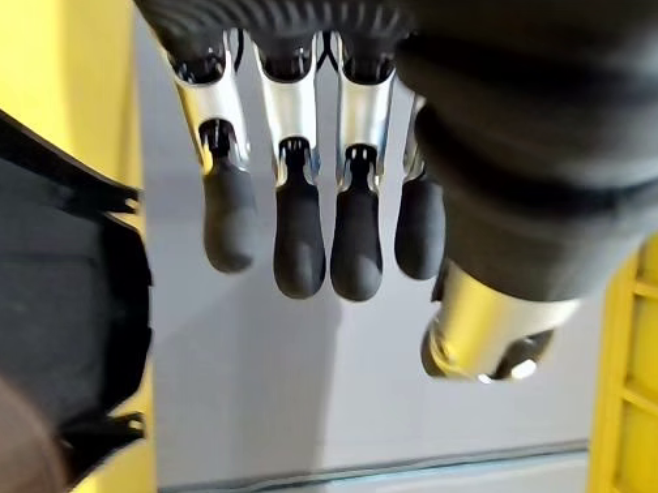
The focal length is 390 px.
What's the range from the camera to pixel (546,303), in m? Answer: 0.06 m.
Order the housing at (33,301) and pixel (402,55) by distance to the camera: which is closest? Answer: Pixel (402,55).
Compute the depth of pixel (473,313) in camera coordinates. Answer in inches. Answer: 3 in.
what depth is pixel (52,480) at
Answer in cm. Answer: 21 cm.
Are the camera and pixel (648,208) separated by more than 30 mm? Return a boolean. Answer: True
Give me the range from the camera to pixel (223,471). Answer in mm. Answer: 728 mm.
